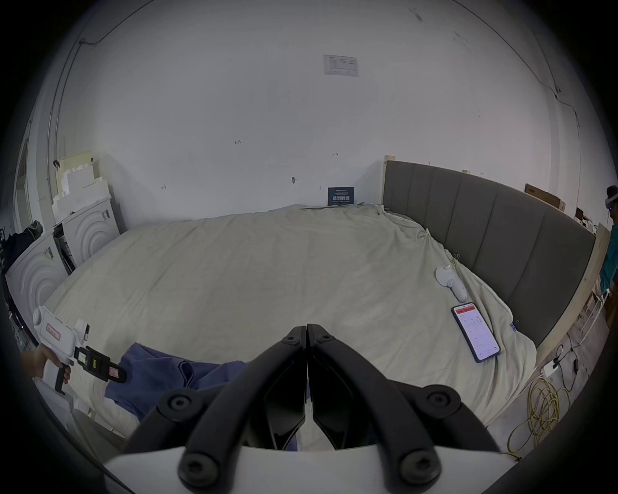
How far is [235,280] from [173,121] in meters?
1.247

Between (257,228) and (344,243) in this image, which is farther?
(257,228)

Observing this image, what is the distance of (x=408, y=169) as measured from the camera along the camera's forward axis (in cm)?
76.6

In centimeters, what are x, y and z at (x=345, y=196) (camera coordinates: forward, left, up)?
(118.8, -24.1, 34.8)

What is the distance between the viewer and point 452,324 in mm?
315

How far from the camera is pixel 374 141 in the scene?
40.12 inches

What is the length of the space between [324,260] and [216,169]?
97.8 centimetres

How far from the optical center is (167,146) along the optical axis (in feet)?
2.951

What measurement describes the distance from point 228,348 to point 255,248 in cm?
40.9

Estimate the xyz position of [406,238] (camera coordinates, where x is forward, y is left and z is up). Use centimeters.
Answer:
(64.4, -37.3, 3.5)

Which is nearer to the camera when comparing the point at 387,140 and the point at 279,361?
the point at 279,361

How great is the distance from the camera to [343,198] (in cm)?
119.4

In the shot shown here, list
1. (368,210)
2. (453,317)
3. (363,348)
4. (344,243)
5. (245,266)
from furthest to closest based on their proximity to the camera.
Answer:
(368,210) > (344,243) > (245,266) > (453,317) > (363,348)

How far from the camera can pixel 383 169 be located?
1086 mm

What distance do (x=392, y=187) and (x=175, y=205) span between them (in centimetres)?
148.2

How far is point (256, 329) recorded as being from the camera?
14.03 inches

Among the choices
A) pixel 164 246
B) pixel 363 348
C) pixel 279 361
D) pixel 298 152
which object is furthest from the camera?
pixel 298 152

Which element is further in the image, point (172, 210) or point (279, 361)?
point (172, 210)

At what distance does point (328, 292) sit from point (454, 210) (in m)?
0.509

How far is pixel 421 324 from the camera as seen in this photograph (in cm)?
33.5

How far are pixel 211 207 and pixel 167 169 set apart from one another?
1.536 feet

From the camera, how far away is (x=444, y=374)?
0.223 metres

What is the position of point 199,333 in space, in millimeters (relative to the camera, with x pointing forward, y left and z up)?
(335, 249, -194)
